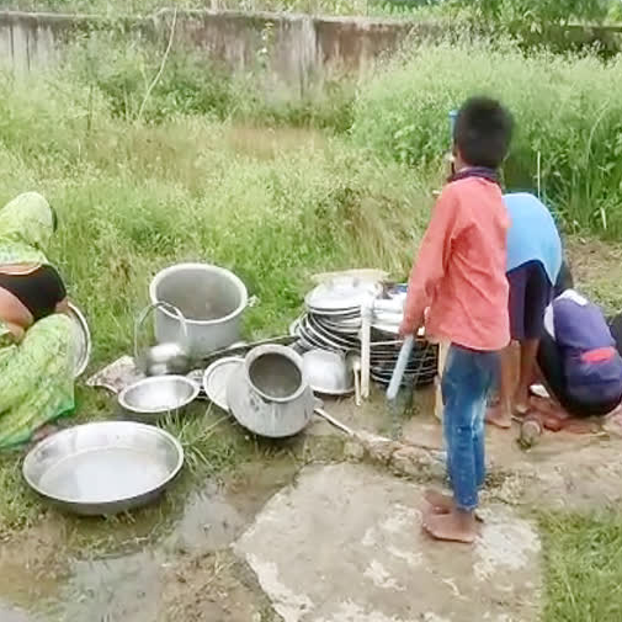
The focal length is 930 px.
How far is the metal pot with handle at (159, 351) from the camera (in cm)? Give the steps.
Endpoints: (162, 300), (162, 375)
Actual size ≈ 36.3 cm
Size in the image = 375 − 300 = 75 px
Distance = focal length × actual size ÷ size in the image = 930 × 36.3 ÷ 75 = 450.1 cm
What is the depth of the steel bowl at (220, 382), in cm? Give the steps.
Endpoints: (237, 355), (222, 410)
Actual size ≈ 26.9 cm
Size in the image = √((237 − 222)² + (410 − 355)²) = 57 px
Distance = focal length × actual size ÷ size in the image = 930 × 26.9 ÷ 57 = 438.9 cm
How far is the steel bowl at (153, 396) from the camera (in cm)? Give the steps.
Endpoints: (121, 413), (196, 381)
Actual size ≈ 38.5 cm
Size in the image = √((196 − 121)² + (413 − 381)²) = 82 px
Distance = focal length × actual size ÷ size in the image = 930 × 38.5 ÷ 82 = 436.6 cm
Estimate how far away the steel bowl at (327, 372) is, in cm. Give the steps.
Endpoints: (306, 372), (352, 372)
Actual size ≈ 22.5 cm
Size in the image = 352 − 306 = 46 px
Distance = focal length × actual size ÷ size in the image = 930 × 22.5 ÷ 46 = 454.9 cm
